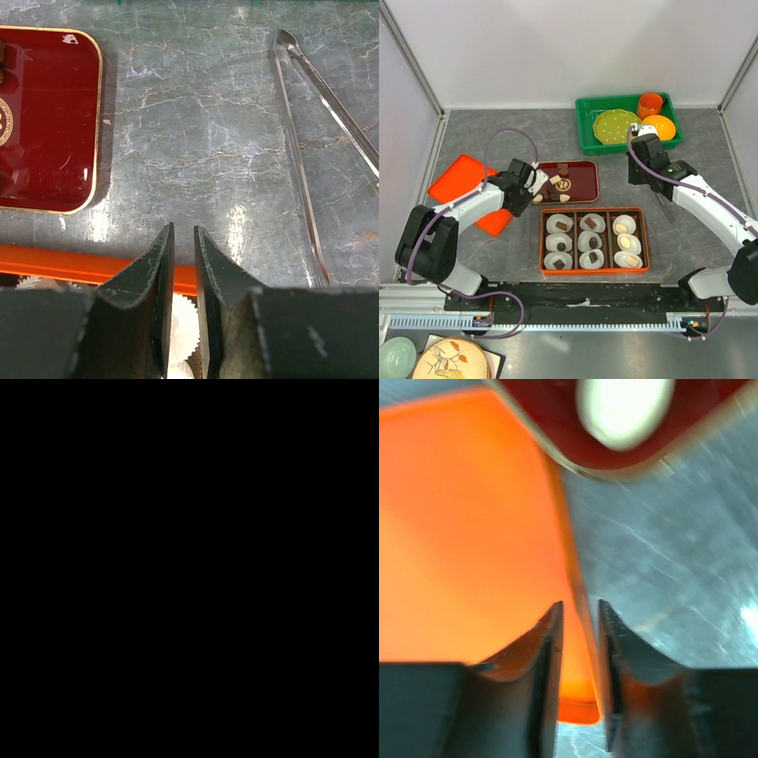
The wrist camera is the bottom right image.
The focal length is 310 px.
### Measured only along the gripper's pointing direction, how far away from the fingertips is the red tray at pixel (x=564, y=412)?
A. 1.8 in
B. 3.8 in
A

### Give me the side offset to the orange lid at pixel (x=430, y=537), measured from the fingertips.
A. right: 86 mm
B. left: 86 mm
B

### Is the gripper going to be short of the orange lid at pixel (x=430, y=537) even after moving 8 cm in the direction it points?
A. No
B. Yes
A

